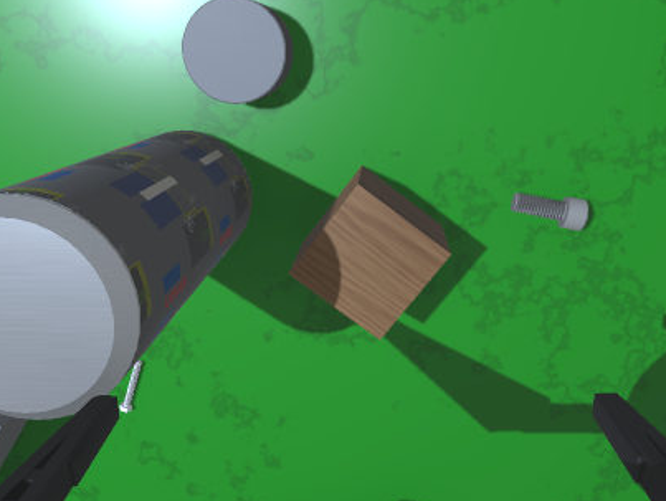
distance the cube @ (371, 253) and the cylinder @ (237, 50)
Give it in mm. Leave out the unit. 87
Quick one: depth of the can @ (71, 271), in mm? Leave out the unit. 142
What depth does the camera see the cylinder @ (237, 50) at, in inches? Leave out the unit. 9.3
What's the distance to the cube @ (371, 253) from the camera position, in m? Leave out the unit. 0.233
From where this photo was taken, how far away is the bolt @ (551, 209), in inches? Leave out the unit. 10.0
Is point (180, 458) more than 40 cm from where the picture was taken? No.
